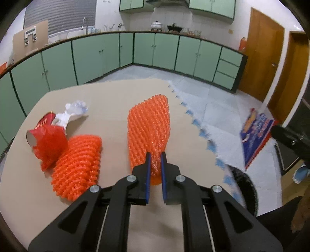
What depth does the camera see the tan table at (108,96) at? 0.329 m
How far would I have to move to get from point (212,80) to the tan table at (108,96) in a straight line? 2.039 m
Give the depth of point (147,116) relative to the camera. 0.163 m
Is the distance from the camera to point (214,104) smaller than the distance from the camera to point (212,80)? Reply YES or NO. YES
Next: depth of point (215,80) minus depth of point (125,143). 1.590 m
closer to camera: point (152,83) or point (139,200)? Point (139,200)
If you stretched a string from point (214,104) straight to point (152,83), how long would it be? 1.258 m
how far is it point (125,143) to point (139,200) 0.159 m
